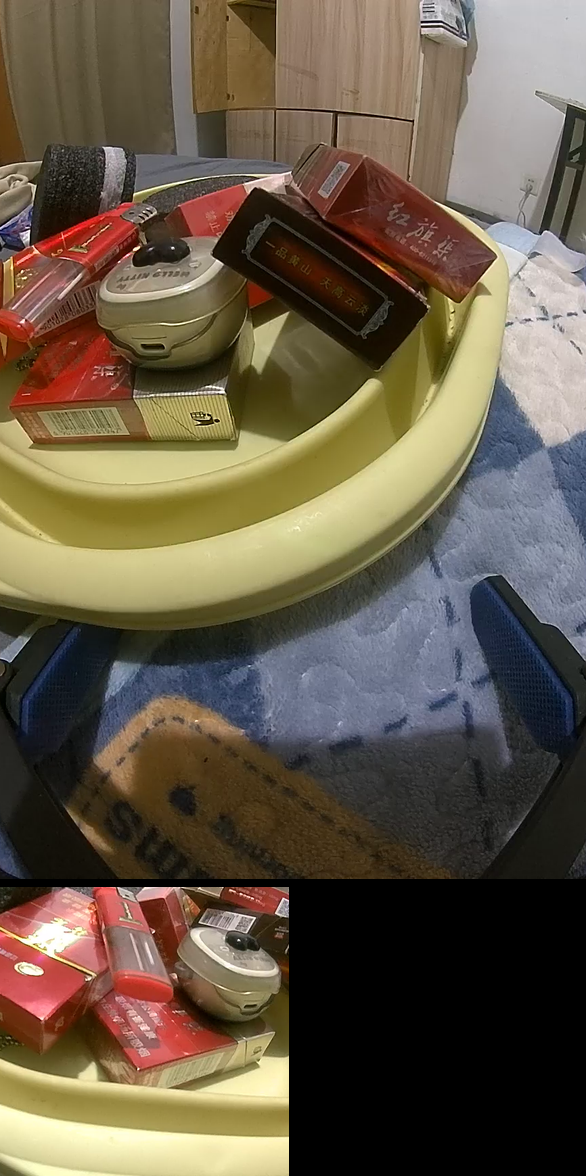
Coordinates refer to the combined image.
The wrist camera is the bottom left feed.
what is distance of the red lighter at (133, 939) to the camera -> roughly 11.9 cm
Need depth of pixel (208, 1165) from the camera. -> roughly 7.6 cm
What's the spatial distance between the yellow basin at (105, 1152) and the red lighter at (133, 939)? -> roughly 7.8 cm
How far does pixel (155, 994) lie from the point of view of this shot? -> roughly 10.9 cm
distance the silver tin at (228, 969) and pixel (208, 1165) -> roughly 7.9 cm
